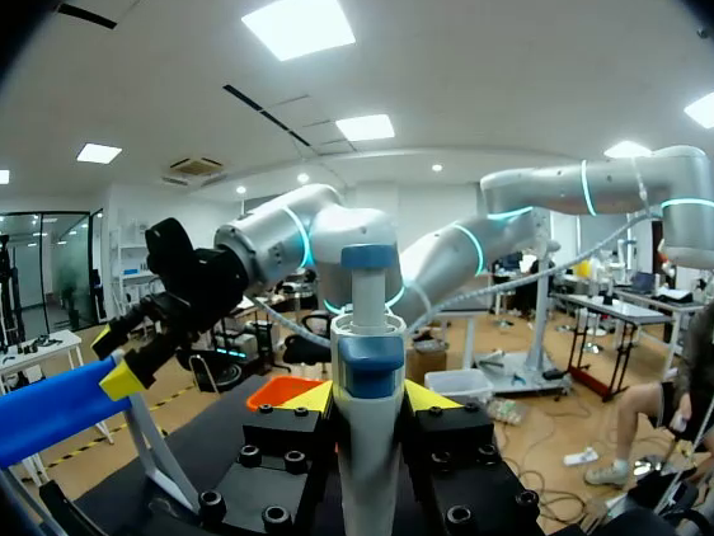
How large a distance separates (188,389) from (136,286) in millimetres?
2625

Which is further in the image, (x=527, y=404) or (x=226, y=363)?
(x=527, y=404)

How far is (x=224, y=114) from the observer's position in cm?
221.0

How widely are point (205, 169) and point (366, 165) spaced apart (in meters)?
2.634

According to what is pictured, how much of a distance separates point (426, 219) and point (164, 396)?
196.82 inches

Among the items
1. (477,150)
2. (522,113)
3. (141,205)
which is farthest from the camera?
(141,205)

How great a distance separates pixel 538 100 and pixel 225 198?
5.917m

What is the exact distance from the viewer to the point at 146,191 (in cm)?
363.1

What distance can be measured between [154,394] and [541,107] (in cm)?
457.1

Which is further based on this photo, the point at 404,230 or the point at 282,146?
the point at 404,230

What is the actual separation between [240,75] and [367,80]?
3.517ft

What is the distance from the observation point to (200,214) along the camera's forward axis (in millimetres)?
4949

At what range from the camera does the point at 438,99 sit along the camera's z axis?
85.96 inches

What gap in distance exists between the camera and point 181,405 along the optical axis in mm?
1627

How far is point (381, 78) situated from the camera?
6.158 feet

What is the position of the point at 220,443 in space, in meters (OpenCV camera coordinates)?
(-0.293, 0.364, 0.425)

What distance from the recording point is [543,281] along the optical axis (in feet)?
6.198

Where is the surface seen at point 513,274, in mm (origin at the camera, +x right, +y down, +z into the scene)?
(2642, 92, 4011)

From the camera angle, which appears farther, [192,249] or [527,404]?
[527,404]

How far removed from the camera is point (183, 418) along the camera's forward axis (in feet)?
4.829

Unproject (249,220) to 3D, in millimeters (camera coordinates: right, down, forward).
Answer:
(-123, -55, 289)

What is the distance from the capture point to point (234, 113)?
88.10 inches

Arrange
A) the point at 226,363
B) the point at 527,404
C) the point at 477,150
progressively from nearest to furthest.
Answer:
the point at 226,363 → the point at 527,404 → the point at 477,150
